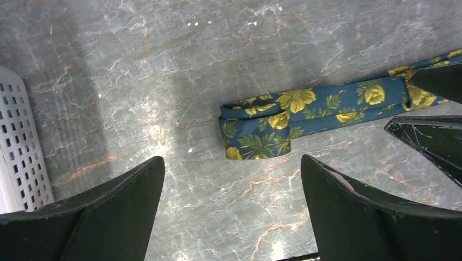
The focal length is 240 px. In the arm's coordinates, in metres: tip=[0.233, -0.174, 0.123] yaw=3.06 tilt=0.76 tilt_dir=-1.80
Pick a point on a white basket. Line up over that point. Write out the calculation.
White basket: at (26, 194)
Spot straight below the gripper: (218, 135)
Offset right in the image: about -0.160 m
Offset up in the image: about -0.037 m
Image right, in the arm's axes = (cos(yaw), sin(yaw)) = (cos(3.06), sin(3.06)) = (-0.997, 0.082)
Image up, in the arm's axes = (-sin(yaw), cos(yaw)) = (-0.082, -0.997)
Move = offset right * image right + offset up * image up = -0.160 * (-0.997, 0.082) + (-0.037) * (-0.082, -0.997) = (0.163, 0.024) m
Goal = tip + move = (0.233, -0.174) + (0.163, 0.024) = (0.396, -0.150) m
Distance to move = sqrt(0.163^2 + 0.024^2) = 0.165 m
Already lined up (within 0.02 m)? 0.165 >= 0.02, so no
